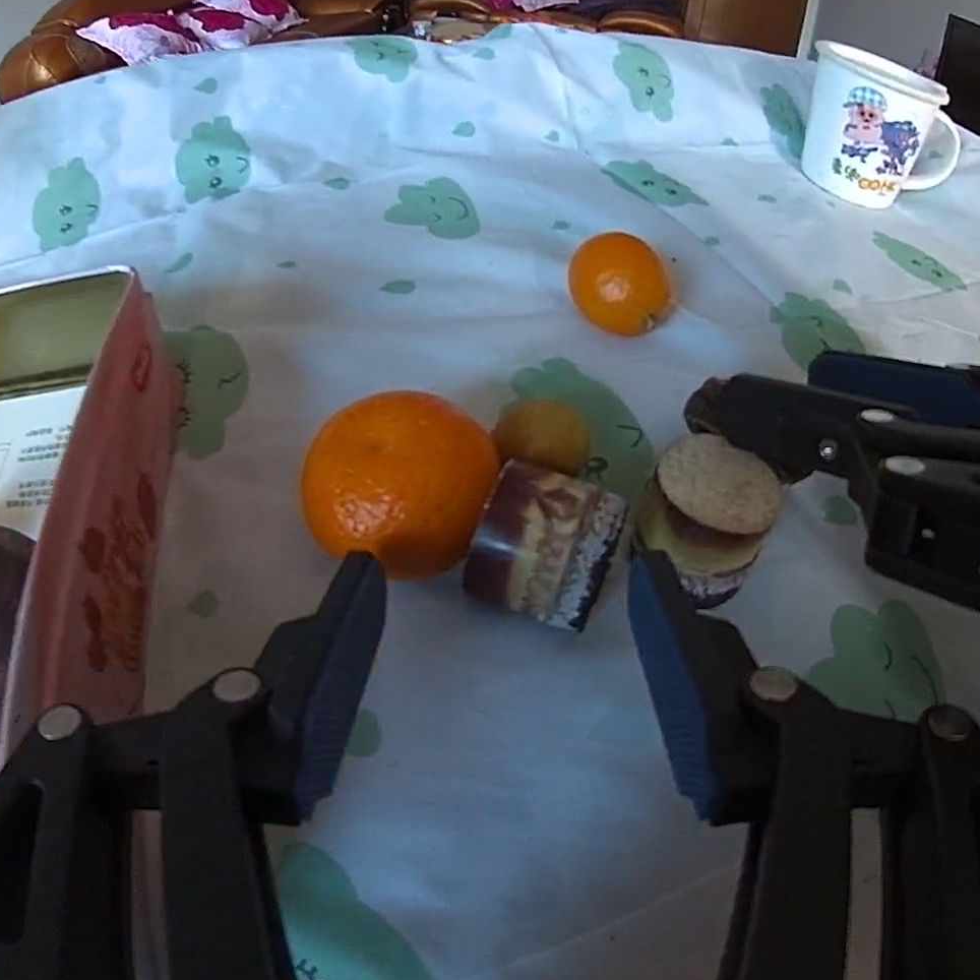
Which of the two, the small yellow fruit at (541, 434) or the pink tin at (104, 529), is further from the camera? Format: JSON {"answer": "small yellow fruit"}
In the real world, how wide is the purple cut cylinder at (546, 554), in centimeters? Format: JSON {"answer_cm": 2.7}
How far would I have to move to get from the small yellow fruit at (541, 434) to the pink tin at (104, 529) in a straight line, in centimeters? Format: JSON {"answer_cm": 11.0}
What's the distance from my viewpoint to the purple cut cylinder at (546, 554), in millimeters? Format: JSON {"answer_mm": 124}
